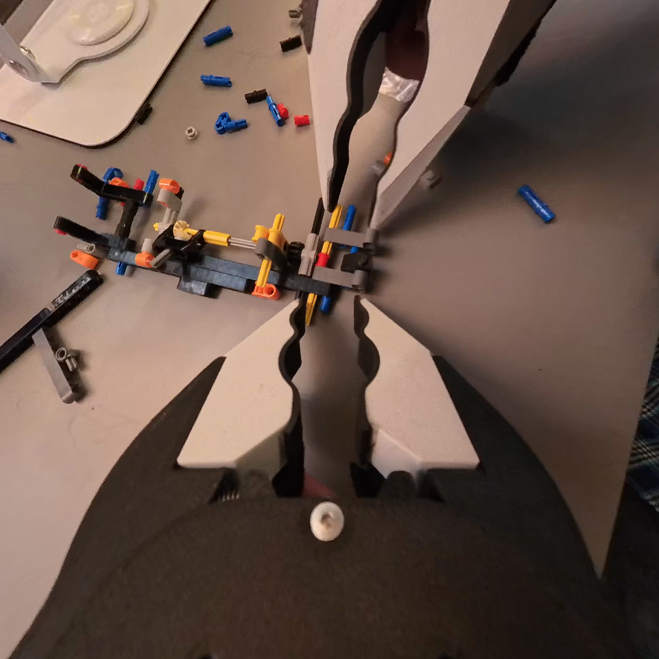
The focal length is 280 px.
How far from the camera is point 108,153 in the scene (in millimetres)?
211

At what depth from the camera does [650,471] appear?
131mm

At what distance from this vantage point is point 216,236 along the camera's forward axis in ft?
0.54

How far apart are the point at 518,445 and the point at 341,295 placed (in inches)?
4.32

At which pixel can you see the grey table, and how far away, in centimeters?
(499, 285), 14.5 centimeters

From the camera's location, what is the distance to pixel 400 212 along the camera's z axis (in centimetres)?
16.4

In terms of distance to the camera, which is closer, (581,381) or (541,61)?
(581,381)

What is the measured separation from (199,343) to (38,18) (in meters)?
0.39

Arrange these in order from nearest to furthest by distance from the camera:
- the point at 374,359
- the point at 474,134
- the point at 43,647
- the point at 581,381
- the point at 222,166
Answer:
the point at 43,647
the point at 374,359
the point at 581,381
the point at 474,134
the point at 222,166

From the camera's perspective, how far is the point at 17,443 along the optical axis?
166 millimetres

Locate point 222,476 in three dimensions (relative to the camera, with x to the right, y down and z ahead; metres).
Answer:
(-0.023, 0.032, 0.060)

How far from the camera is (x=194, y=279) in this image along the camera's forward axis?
0.17 meters

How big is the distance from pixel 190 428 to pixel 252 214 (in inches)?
5.85

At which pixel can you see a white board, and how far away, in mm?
(89, 89), 227 mm

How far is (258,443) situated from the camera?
66 mm

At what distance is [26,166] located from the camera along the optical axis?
0.22 m

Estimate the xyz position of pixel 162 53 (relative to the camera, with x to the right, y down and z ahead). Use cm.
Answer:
(-13.5, -22.3, 22.3)

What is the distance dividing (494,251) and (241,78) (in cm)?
22.2

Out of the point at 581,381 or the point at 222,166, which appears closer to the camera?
the point at 581,381

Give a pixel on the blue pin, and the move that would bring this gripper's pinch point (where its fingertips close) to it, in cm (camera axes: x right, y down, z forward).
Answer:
(536, 203), offset (11.0, -5.2, -0.4)
